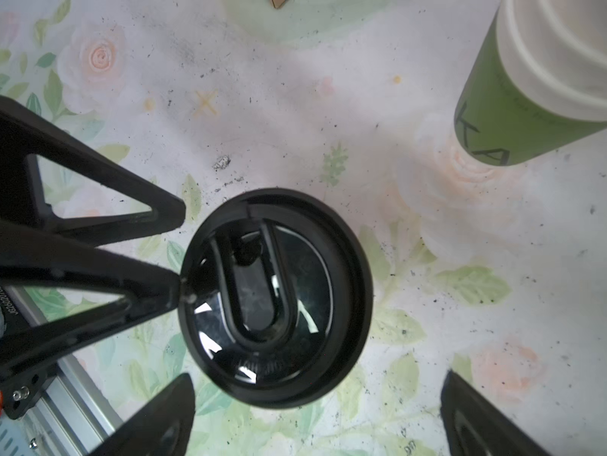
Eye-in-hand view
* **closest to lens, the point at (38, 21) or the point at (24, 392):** the point at (24, 392)
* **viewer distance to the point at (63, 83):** 30.4 cm
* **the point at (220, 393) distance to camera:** 23.0 cm
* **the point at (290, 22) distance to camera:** 24.4 cm
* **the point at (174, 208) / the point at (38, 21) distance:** 35.9 cm
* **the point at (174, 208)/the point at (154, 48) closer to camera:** the point at (174, 208)
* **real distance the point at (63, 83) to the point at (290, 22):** 25.9 cm
